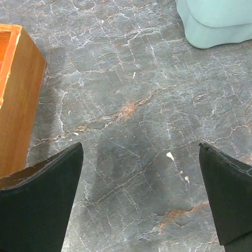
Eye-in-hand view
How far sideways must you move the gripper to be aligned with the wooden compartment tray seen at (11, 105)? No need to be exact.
left by 4 in
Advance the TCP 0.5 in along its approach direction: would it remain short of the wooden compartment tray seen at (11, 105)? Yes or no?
yes
